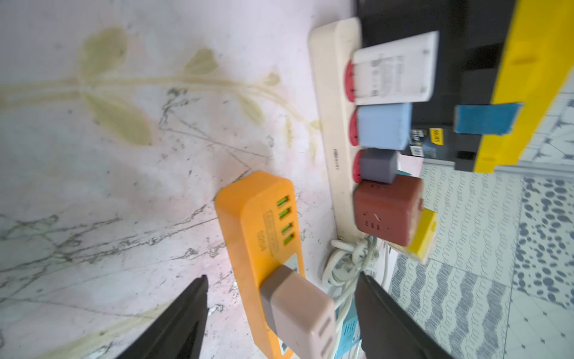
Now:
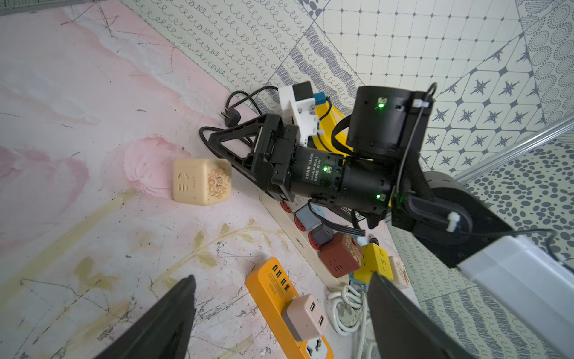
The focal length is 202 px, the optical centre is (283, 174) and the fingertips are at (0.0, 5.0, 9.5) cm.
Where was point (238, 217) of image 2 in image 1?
[248, 53]
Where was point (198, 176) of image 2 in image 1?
out of view
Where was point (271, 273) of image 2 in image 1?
[272, 212]
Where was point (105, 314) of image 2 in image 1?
out of view
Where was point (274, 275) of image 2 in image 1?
[276, 215]
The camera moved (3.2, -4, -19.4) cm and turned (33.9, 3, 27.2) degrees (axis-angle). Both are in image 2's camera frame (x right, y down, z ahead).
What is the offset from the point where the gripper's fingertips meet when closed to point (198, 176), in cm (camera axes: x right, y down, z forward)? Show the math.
Match in image 1: out of view, so can't triangulate
Depth: about 25.5 cm
Right of the camera = (x - centre x) * depth / focal length = (198 - 283) * 25.5 / 202 = -10.7 cm
Down from the camera = (y - centre y) * depth / focal length = (176 - 174) * 25.5 / 202 = 0.3 cm
From the fingertips = (right, down, depth) - fingertips = (-10.7, 0.3, 25.5) - (0.0, 5.0, 9.5) = (-10.7, -4.7, 16.0) cm
Between the fingers? no
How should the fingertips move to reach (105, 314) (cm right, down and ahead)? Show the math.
Match in image 1: out of view, so can't triangulate
Depth: about 18.2 cm
Right of the camera: about -16.0 cm
Down from the camera: about 11.9 cm
From the fingertips = (right, down, depth) - fingertips = (-16.0, 11.9, 18.2) - (0.0, 5.0, 9.5) = (-16.0, 6.9, 8.7) cm
Between the fingers? no
